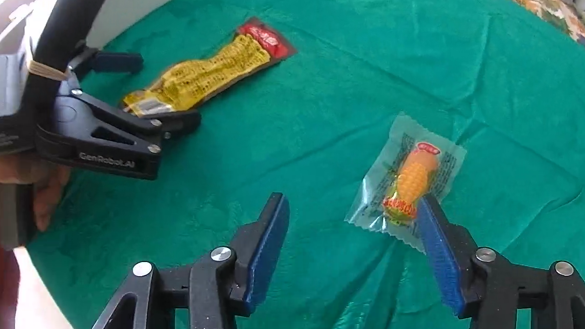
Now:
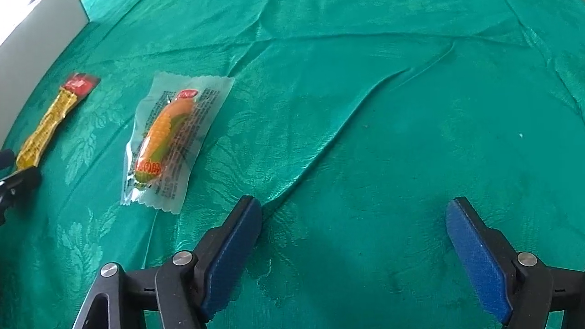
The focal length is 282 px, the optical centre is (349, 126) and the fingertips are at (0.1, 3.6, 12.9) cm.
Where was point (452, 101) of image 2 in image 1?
[571, 236]
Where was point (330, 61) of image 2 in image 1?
[521, 170]
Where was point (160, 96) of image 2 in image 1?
[401, 137]
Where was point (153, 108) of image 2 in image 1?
[400, 149]
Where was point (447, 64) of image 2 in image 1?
[576, 205]
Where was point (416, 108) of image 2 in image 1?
[555, 233]
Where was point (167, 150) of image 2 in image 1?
[421, 199]
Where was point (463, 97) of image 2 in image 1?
[577, 236]
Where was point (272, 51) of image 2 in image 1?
[485, 137]
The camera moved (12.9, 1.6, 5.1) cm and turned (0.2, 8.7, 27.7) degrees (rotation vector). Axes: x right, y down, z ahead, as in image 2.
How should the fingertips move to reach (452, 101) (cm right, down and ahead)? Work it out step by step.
Match in image 1: (571, 236)
Lens distortion: too large to triangulate
Estimated depth ≈ 15.5 cm
Right of the camera ≈ 5.9 cm
Down from the camera ≈ -1.5 cm
Offset = (right, down, depth) − fingertips = (5.9, -1.5, 15.5) − (0.1, 3.6, 12.9) = (5.8, -5.1, 2.6) cm
Would the fingertips close on that exact spot? no
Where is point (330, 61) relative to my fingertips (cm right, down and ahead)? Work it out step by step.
Match in image 1: (521, 170)
Lens distortion: too large to triangulate
Estimated depth ≈ 17.8 cm
Right of the camera = (x − centre x) × depth / focal length = (330 − 349) × 17.8 / 282 = -1.2 cm
Down from the camera = (y − centre y) × depth / focal length = (61 − 126) × 17.8 / 282 = -4.1 cm
Offset = (right, down, depth) − fingertips = (-1.2, -4.1, 17.8) − (0.1, 3.6, 12.9) = (-1.3, -7.7, 4.9) cm
Would the fingertips close on that exact spot? no
